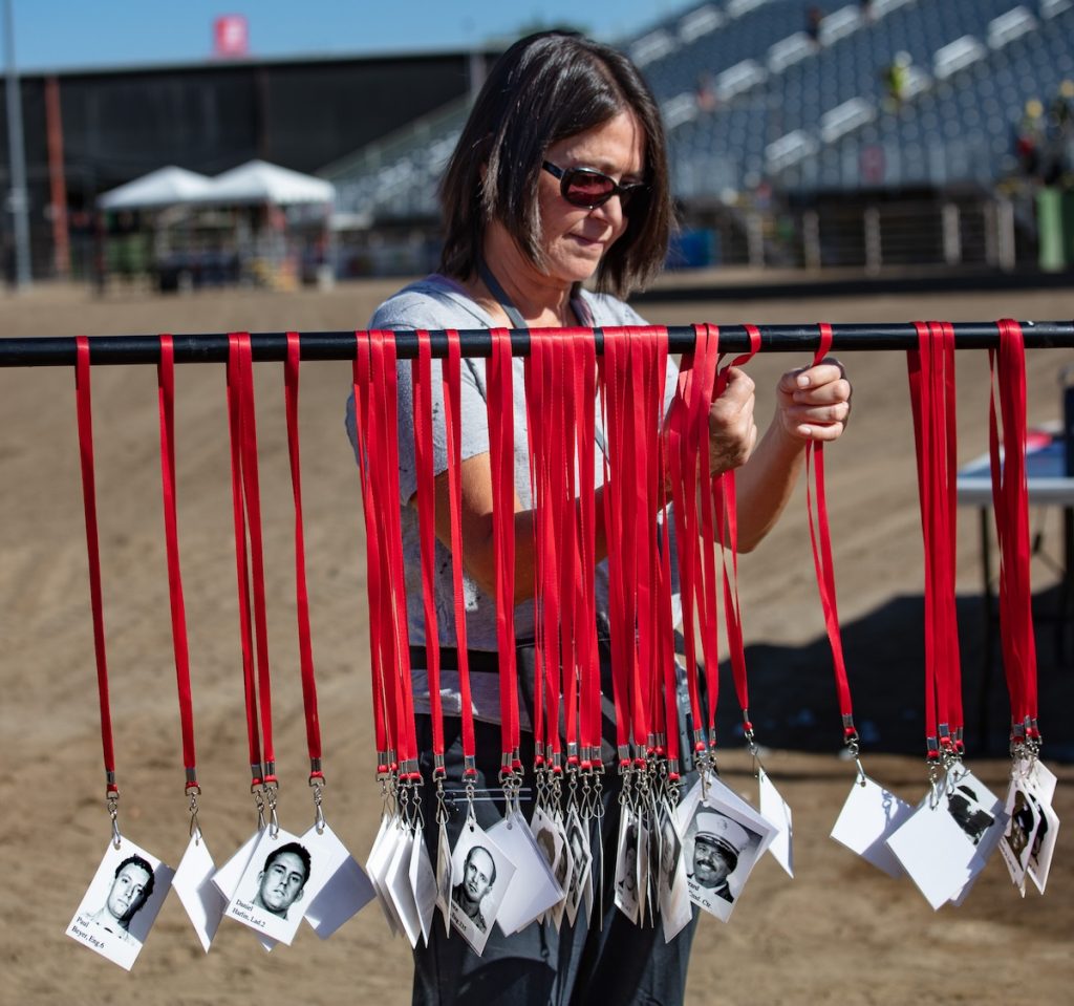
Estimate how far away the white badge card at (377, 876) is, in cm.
193.9
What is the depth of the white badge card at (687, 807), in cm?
207.4
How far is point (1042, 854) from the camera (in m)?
2.05
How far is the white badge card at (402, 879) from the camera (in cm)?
194.4
